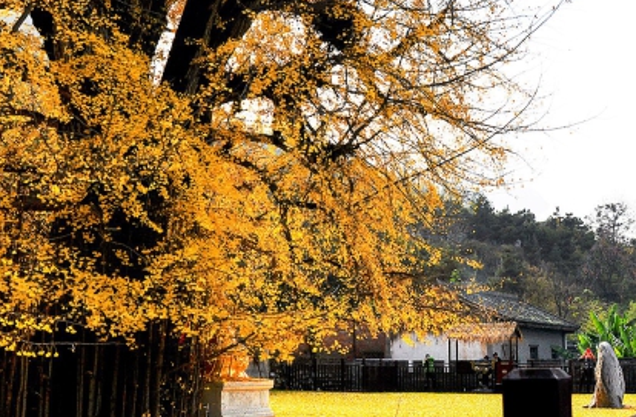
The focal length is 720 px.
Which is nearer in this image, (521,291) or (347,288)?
(347,288)

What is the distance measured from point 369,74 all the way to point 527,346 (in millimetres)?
27407

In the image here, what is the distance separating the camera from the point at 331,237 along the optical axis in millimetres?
11695

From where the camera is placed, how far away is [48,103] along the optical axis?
30.0ft

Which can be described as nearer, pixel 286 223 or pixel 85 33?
pixel 85 33

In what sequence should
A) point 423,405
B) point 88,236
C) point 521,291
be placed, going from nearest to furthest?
1. point 88,236
2. point 423,405
3. point 521,291

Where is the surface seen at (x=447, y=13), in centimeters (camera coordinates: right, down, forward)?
(168, -253, 912)

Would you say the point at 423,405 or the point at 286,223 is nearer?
the point at 286,223

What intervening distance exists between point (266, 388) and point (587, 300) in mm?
35299

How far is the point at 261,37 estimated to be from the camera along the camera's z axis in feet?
37.2

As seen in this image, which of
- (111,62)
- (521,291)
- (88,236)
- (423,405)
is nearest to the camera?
(111,62)

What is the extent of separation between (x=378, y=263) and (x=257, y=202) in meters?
2.19

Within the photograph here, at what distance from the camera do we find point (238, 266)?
1115cm

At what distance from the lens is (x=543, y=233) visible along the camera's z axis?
182 ft

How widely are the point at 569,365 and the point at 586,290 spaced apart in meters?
23.2

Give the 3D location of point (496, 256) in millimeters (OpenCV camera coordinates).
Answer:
(13011, 3465, 51513)

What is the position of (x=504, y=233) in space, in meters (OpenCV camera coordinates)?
(15.17, 2.00, 57.49)

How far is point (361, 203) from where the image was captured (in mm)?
11156

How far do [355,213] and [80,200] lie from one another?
3.96 metres

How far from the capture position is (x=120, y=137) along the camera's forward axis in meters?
8.64

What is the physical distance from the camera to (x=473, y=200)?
11447 mm

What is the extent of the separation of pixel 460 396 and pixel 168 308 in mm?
17380

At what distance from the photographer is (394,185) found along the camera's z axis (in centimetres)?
1064
